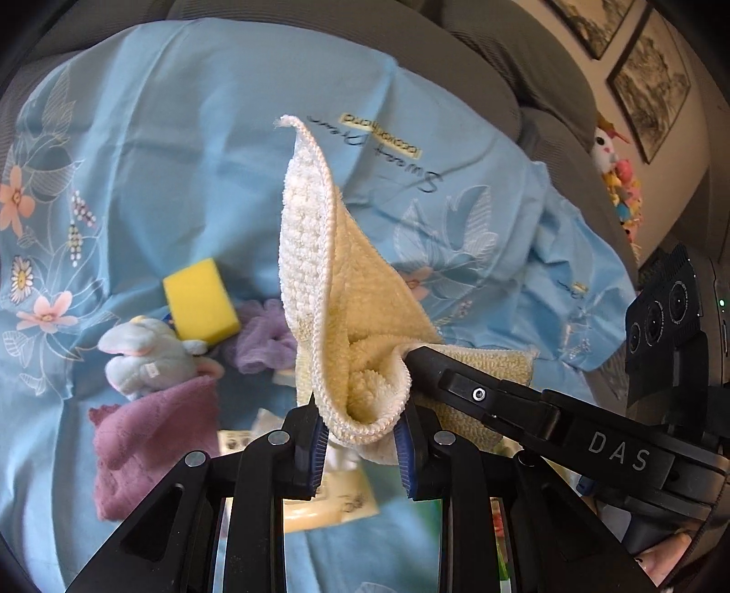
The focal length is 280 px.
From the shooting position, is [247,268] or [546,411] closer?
[546,411]

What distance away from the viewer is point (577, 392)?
612 mm

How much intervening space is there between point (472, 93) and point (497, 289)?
368mm

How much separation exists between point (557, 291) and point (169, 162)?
0.676 m

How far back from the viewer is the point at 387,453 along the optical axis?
10.9 centimetres

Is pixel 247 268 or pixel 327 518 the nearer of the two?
pixel 327 518

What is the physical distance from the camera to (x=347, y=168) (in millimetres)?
263

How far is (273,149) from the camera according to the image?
0.776ft

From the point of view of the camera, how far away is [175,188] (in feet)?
0.754

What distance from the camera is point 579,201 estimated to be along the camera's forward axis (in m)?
0.551

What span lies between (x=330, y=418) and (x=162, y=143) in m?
0.307

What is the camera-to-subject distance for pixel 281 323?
281 mm

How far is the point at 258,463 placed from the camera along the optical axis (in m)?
0.065

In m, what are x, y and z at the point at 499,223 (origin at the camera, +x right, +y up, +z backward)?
(0.189, 0.122, -0.342)

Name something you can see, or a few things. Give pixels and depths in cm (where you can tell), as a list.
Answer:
- tissue pack (328, 497): 18.2 cm
- mauve cloth (155, 433): 17.1 cm
- yellow sponge (200, 301): 25.0 cm
- grey plush toy (146, 361): 17.1 cm
- wall (601, 85)
- lilac mesh puff (264, 338)

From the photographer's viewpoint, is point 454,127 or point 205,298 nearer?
point 205,298

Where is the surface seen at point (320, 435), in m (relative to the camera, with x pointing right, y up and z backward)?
(-0.013, -0.039, -0.083)

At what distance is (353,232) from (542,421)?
9.4cm
